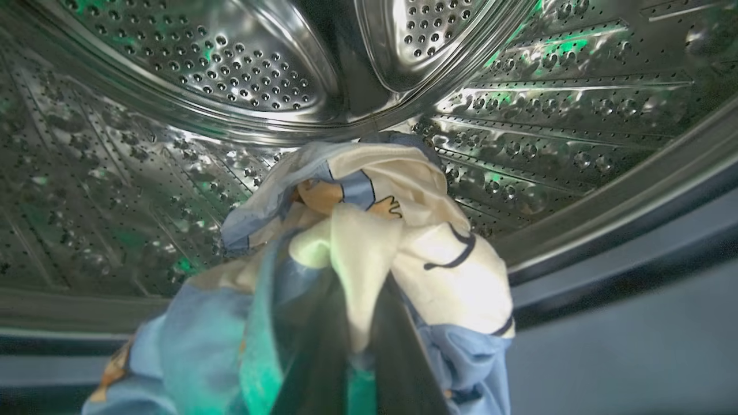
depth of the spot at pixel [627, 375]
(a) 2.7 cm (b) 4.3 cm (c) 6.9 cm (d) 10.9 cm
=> (d)
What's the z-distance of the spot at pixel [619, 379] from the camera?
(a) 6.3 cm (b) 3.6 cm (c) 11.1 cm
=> (c)
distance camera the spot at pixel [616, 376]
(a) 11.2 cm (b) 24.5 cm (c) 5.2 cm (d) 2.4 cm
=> (a)
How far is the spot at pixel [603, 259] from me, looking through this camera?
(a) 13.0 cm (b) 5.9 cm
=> (a)
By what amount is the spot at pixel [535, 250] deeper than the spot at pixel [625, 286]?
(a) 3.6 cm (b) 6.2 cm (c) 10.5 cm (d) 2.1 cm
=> (a)
